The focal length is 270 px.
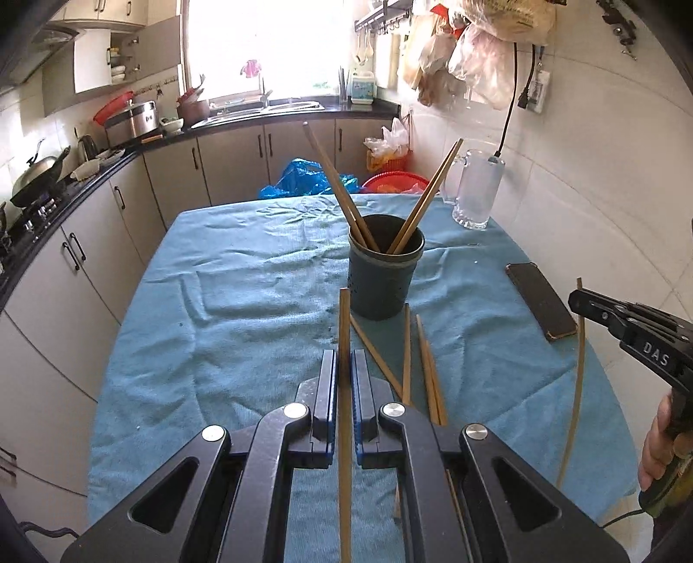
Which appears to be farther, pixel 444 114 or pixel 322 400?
pixel 444 114

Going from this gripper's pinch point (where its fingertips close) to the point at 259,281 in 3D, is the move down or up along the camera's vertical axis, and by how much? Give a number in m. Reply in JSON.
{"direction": "up", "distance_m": 0.044}

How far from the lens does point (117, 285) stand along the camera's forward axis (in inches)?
34.42

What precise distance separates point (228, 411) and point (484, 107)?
0.929 metres

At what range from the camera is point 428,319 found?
323mm

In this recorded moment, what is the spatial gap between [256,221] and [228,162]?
3.368 feet

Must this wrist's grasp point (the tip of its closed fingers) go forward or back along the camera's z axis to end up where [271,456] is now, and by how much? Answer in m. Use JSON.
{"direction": "back", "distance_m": 0.077}

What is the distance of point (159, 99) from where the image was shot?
114.9 cm

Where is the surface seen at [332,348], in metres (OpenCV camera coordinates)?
(-0.013, 0.066, 0.288)

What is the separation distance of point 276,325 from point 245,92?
190.2 centimetres

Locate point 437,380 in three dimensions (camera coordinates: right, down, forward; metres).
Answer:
(0.098, 0.097, 0.258)

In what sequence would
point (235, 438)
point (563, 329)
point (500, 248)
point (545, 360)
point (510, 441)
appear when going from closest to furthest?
1. point (235, 438)
2. point (510, 441)
3. point (545, 360)
4. point (563, 329)
5. point (500, 248)

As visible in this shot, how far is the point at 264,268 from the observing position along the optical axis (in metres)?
0.378

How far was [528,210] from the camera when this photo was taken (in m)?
0.538

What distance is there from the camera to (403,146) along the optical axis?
3.551 ft

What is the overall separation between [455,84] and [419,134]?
0.382 meters

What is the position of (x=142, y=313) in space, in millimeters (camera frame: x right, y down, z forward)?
(-290, 36, 301)

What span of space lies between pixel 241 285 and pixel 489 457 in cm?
35.5

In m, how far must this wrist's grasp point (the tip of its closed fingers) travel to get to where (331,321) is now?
0.185

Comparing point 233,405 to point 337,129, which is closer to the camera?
point 233,405

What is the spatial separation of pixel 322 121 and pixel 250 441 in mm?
1421

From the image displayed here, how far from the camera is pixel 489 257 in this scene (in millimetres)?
424

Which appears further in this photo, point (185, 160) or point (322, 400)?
point (185, 160)

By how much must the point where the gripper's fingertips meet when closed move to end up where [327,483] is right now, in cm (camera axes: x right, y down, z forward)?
(-1.4, 13.5, 5.5)

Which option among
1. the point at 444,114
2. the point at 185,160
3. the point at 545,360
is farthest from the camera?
the point at 185,160

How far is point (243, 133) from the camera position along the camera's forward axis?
3.681ft

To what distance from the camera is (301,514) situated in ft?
0.532
